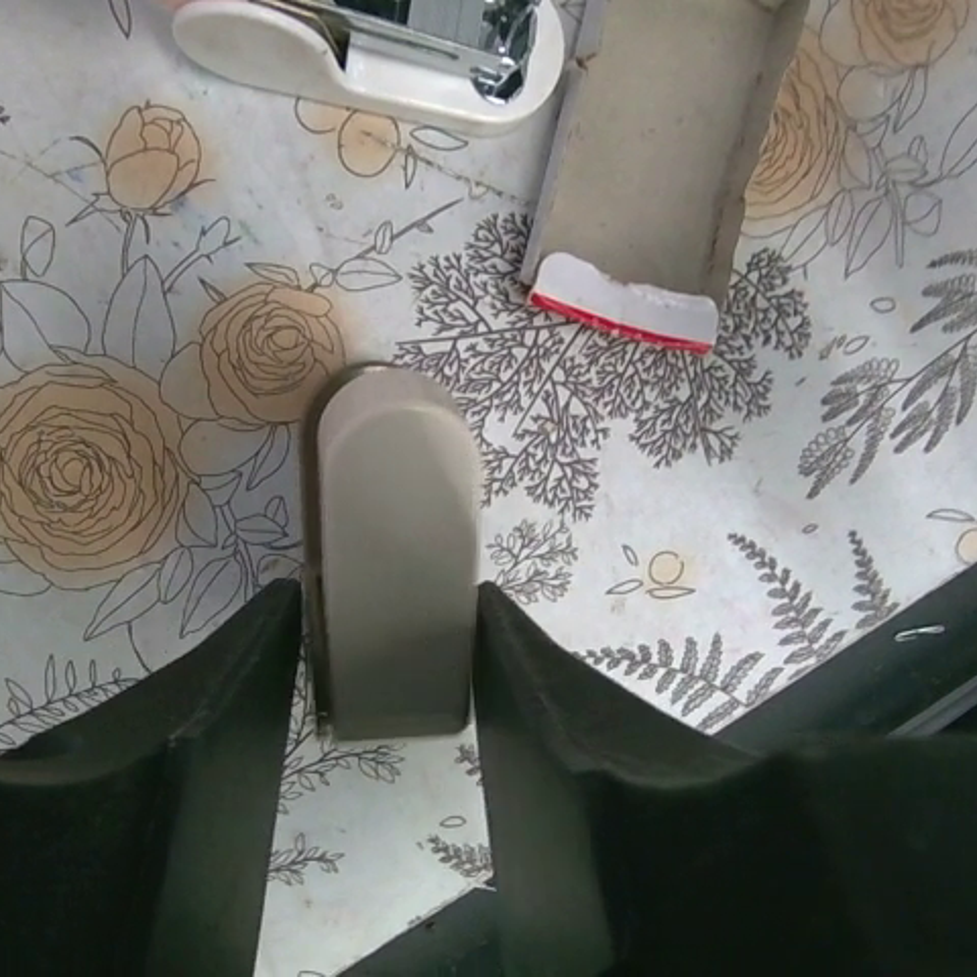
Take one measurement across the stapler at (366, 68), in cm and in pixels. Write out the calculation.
True size ≈ 6.3 cm
Opposite edges: (206, 68), (562, 68)
Size in pixels = 562 - 206 = 356 px
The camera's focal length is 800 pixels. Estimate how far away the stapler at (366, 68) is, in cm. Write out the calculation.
Depth = focal length · true size / size in pixels = 800 · 6.3 / 356 = 14.2 cm
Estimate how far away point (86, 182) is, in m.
0.138
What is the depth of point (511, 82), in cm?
13.8
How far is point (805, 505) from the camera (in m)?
0.166
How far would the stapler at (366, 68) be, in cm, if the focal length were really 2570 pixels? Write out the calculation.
Depth = focal length · true size / size in pixels = 2570 · 6.3 / 356 = 45.5 cm
